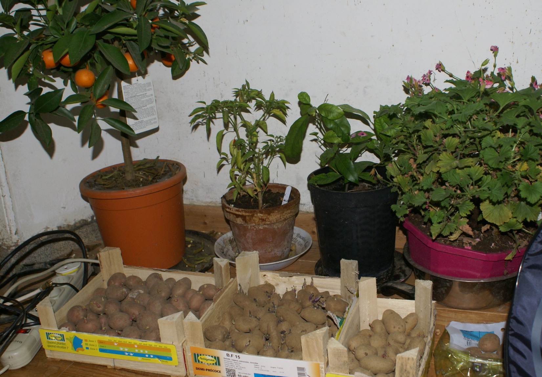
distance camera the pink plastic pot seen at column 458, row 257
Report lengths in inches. 55.7 in
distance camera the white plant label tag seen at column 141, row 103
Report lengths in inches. 68.2 in
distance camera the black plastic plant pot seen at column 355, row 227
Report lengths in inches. 60.9 in
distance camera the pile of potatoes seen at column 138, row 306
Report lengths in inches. 55.9 in
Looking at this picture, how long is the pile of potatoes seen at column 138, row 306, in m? 0.346 m
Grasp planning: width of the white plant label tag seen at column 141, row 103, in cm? 7.9 cm
